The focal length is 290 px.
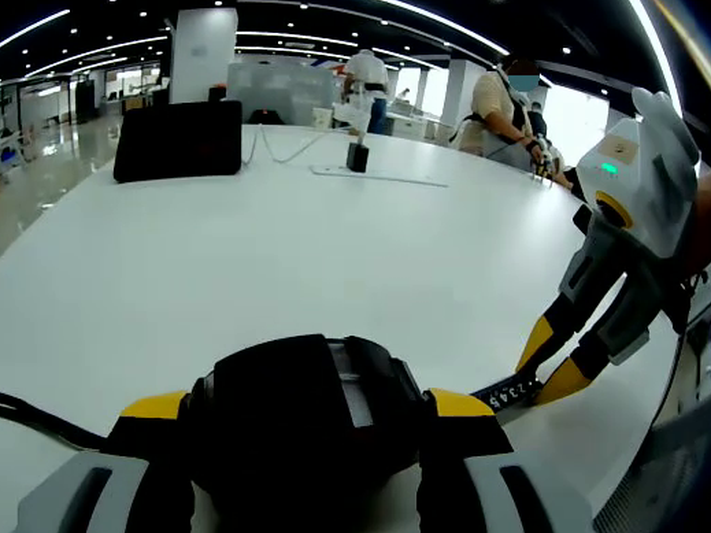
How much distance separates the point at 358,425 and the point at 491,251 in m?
0.378

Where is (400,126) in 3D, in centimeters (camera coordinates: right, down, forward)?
(63.7, -181.4, 346.5)

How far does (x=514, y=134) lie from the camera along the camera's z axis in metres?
1.238

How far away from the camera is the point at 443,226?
16.48 inches

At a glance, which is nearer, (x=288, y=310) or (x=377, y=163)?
(x=288, y=310)

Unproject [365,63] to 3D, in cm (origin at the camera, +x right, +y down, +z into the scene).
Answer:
(15.0, -183.0, 217.0)

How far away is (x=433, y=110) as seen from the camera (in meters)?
5.322

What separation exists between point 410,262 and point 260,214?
0.619ft

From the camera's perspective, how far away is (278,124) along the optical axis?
1079 millimetres

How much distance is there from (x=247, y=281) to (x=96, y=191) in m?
0.373

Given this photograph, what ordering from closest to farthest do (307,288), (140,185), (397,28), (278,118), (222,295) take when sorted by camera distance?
(222,295)
(307,288)
(140,185)
(278,118)
(397,28)

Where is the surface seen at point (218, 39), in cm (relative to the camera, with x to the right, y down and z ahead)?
(-215.0, -387.4, 335.5)

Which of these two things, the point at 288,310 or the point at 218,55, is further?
the point at 218,55

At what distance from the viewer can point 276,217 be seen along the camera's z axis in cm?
34.4

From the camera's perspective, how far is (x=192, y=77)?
354.0cm

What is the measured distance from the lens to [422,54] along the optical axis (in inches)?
196.08

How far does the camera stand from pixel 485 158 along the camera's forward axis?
55.24 inches

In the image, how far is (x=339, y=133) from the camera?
0.985m

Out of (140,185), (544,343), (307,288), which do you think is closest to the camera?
(544,343)

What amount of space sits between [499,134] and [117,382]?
5.636ft

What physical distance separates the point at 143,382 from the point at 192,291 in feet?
0.306

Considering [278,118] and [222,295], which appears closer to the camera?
[222,295]

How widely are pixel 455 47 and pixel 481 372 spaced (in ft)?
19.669
